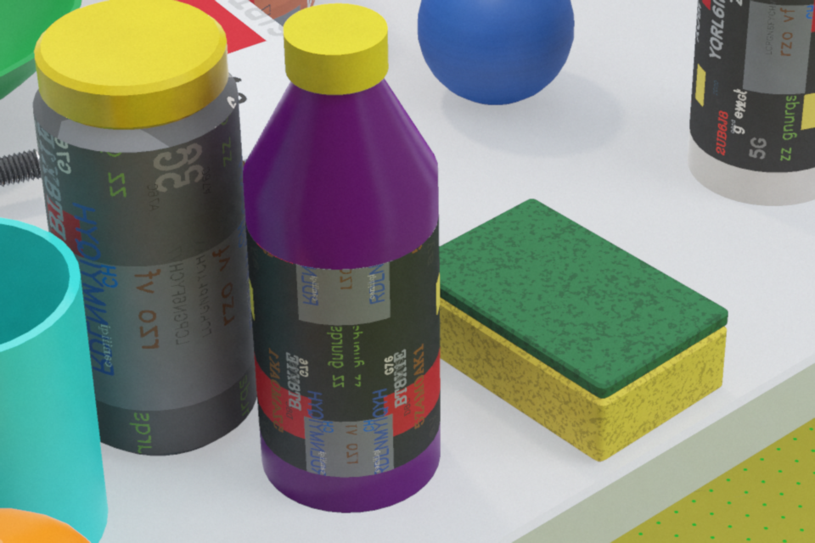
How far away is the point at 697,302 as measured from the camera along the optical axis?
750 mm

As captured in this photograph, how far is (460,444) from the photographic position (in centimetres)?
74.4

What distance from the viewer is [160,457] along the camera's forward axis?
29.14 inches

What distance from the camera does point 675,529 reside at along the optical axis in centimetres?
168.3

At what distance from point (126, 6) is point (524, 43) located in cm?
22.3

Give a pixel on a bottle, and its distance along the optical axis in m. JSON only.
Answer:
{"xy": [344, 274], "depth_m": 0.663}

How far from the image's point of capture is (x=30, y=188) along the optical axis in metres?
0.871

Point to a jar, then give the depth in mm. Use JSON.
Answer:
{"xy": [151, 216], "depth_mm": 680}

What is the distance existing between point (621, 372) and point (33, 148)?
0.263 m

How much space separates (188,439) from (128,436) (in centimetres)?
1.9

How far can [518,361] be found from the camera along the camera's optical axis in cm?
74.3

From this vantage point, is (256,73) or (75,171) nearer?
(75,171)

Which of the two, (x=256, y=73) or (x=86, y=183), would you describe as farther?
(x=256, y=73)

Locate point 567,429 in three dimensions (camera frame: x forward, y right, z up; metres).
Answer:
(0.738, 0.052, -0.051)

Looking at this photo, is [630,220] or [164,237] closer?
[164,237]

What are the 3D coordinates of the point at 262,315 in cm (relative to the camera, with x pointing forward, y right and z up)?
(68.8, -4.4, -1.3)

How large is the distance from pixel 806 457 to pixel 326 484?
3.582 feet

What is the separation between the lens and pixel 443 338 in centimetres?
77.1

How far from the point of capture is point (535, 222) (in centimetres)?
78.9
